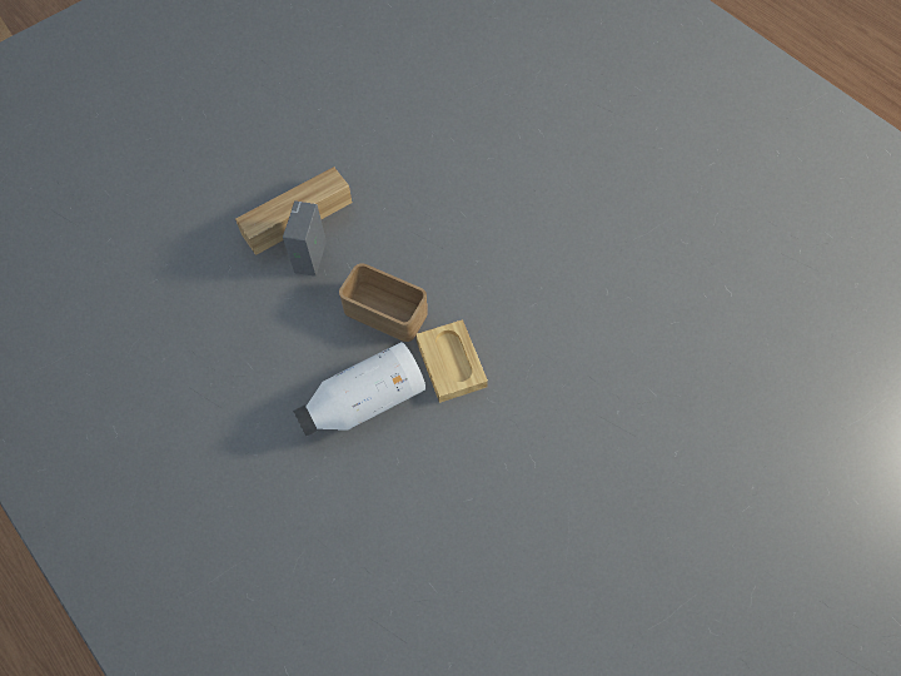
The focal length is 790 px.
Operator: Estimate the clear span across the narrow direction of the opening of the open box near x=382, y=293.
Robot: 43 mm
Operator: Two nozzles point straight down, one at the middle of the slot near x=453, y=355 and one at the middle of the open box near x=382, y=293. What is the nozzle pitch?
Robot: 99 mm
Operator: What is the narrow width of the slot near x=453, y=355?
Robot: 27 mm
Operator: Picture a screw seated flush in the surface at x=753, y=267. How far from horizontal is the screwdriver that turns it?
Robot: 90 degrees
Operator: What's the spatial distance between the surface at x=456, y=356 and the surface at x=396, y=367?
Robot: 84 mm
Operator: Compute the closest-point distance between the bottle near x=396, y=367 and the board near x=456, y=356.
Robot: 11 mm
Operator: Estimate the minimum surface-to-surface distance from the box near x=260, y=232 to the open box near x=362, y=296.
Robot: 102 mm
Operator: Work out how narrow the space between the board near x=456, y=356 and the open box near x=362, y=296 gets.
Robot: 4 mm
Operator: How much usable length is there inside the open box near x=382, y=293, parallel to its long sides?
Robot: 82 mm
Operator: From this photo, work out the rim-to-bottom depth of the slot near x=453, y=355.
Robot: 8 mm
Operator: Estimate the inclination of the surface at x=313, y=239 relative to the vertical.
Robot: 0 degrees
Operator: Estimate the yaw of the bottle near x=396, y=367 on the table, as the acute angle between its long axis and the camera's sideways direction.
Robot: 30 degrees
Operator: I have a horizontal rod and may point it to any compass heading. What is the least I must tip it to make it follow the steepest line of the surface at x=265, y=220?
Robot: 1 degree
